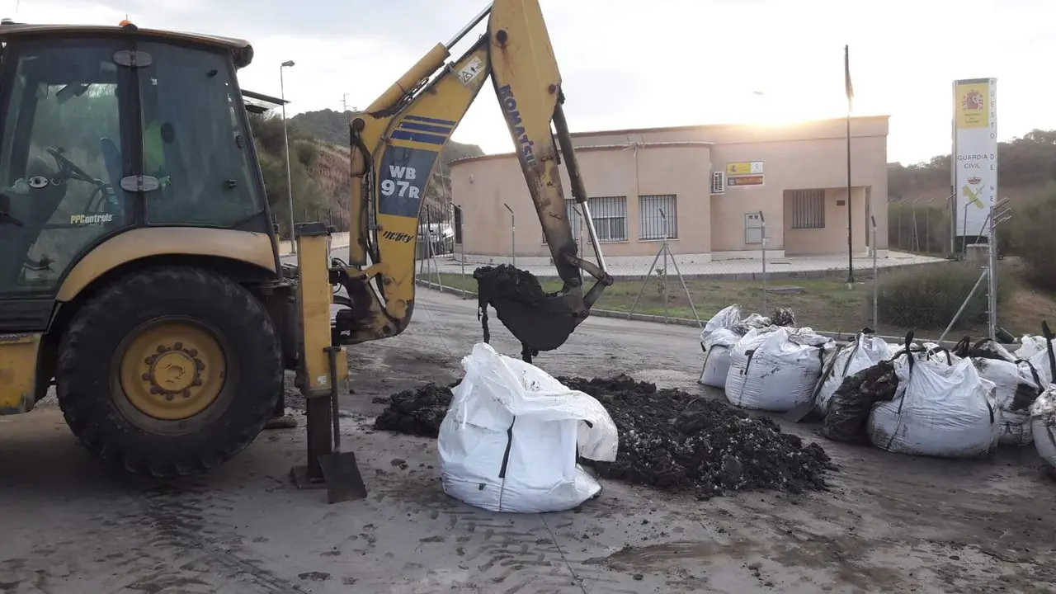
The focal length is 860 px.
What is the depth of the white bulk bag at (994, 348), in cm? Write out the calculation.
Opposite edges: (970, 349), (1018, 359)
Physical size ≈ 42.5 cm
Size in the image = √((1018 − 970)² + (359 − 349)²) = 49 px
Depth = focal length × physical size / size in the image = 860 × 42.5 / 49 = 745.9 cm
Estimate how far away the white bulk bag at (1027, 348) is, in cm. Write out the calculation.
Opposite edges: (1015, 350), (1045, 350)
Physical size ≈ 27.0 cm
Size in the image = 1045 − 1015 = 30 px
Depth = focal length × physical size / size in the image = 860 × 27.0 / 30 = 774.0 cm
